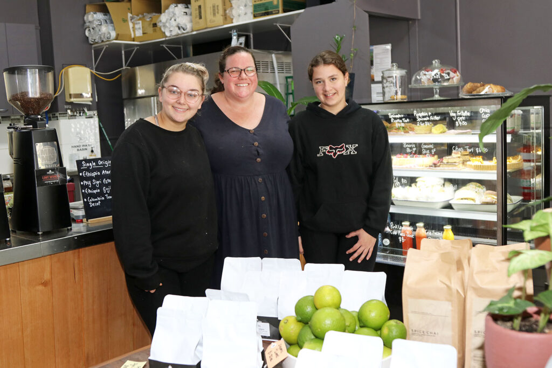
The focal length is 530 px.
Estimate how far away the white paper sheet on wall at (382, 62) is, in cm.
434.8
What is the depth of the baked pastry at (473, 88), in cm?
329.5
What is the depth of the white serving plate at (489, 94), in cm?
311.2
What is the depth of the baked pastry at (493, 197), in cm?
323.8
